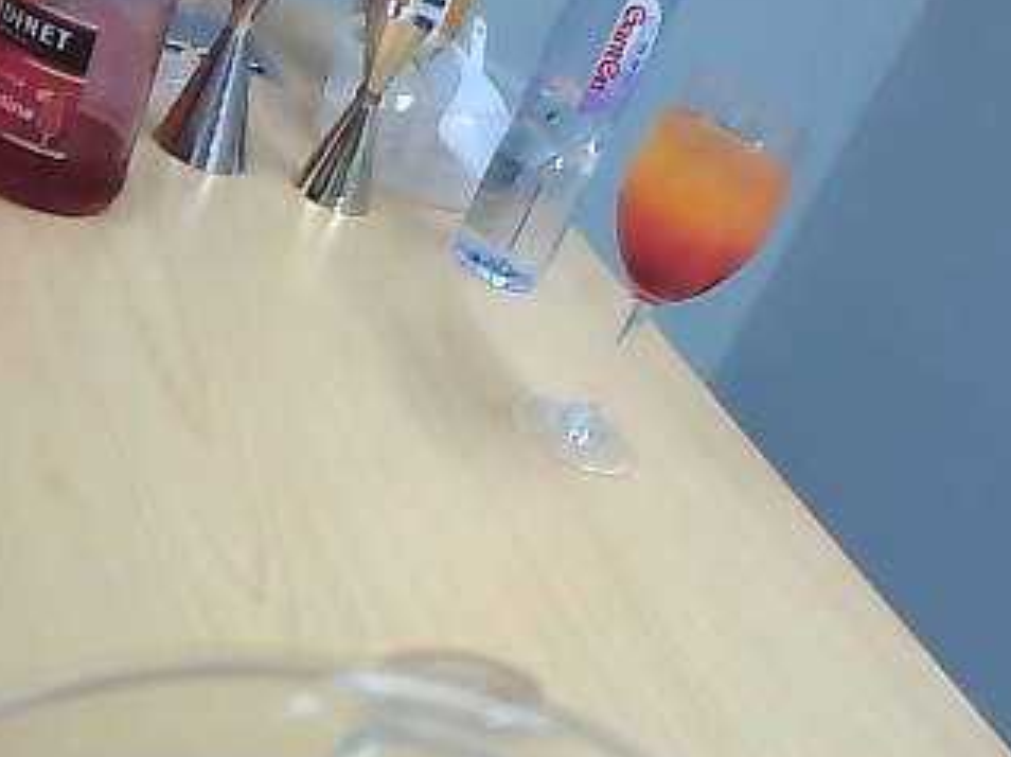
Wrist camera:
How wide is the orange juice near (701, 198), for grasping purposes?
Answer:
7.3cm
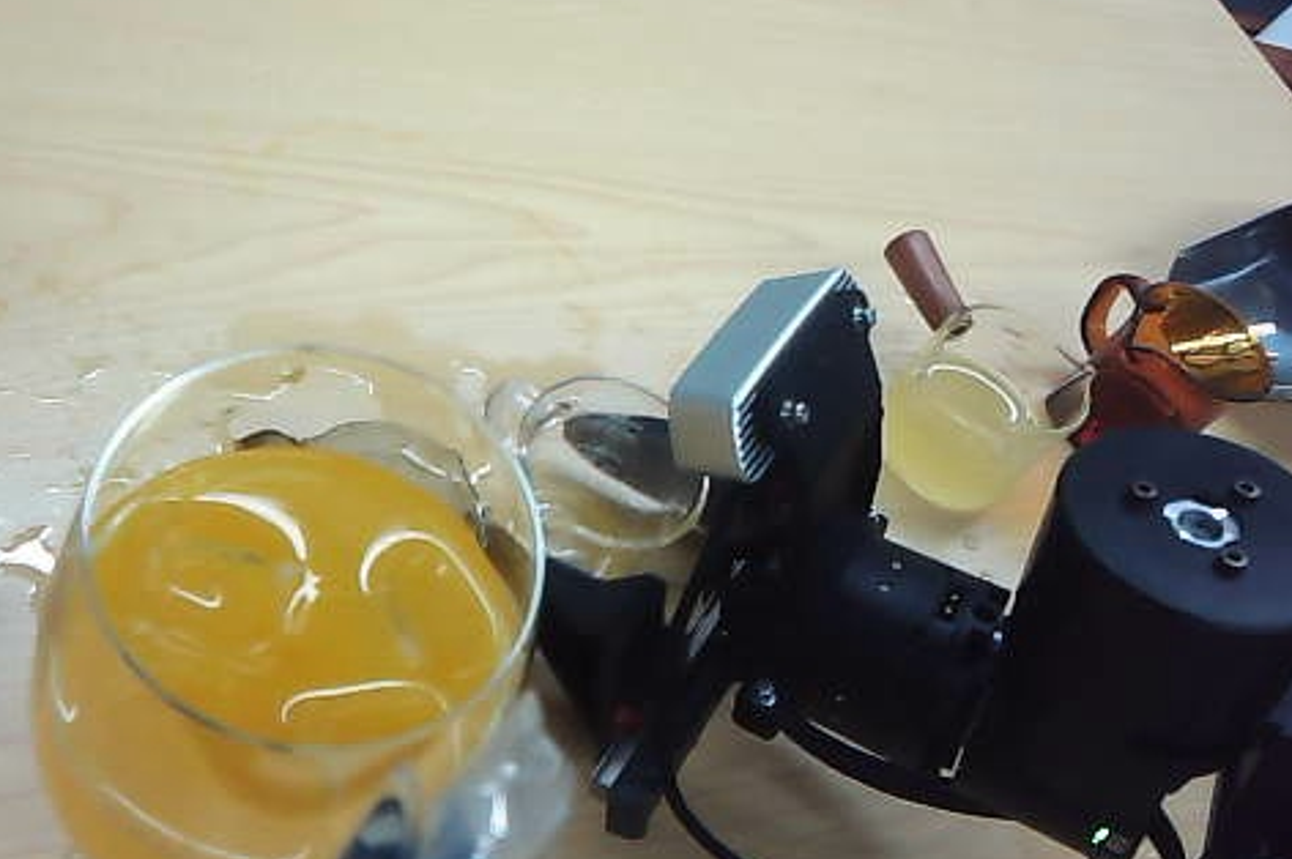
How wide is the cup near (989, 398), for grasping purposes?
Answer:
7.9cm
